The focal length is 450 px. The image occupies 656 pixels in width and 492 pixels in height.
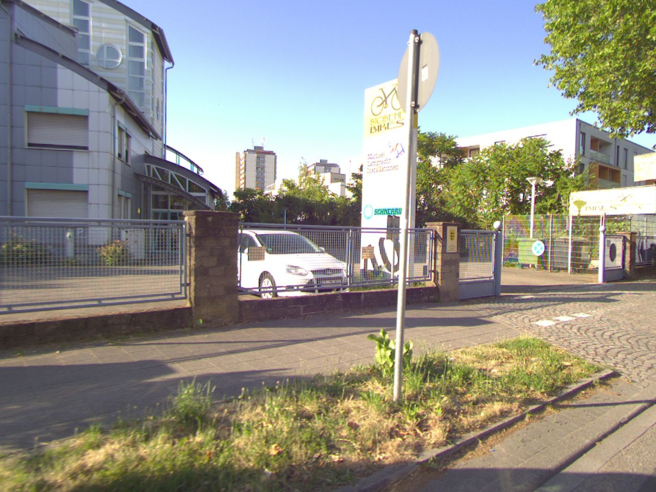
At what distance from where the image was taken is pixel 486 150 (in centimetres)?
2672

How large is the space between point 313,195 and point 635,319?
4386cm

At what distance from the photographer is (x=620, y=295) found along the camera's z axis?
1093cm

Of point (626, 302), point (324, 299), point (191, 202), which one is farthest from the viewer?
point (191, 202)

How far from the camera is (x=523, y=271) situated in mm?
17768

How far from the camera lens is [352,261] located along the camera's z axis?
795cm

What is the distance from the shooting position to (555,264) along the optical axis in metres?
17.8

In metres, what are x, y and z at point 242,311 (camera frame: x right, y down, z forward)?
(-1.23, 0.91, 6.53)

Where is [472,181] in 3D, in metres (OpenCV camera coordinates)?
(8.23, -3.55, 25.33)

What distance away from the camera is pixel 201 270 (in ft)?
20.1

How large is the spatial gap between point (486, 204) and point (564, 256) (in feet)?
27.5

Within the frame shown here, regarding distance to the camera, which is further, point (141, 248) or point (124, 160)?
point (124, 160)

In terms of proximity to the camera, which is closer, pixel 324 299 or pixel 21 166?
pixel 324 299

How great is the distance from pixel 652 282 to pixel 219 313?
13861 millimetres

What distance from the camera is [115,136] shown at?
21260 millimetres

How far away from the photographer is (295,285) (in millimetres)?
8360

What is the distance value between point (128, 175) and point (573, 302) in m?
22.0

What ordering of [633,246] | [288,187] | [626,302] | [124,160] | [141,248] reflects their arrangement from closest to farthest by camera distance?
[141,248]
[626,302]
[633,246]
[124,160]
[288,187]

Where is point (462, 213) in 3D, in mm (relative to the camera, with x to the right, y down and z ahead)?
(8440, -1969, 27898)

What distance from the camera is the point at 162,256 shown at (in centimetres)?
598

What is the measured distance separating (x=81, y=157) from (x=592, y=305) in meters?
19.9

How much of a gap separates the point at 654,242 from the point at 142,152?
26.8 meters

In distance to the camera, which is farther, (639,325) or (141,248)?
(639,325)
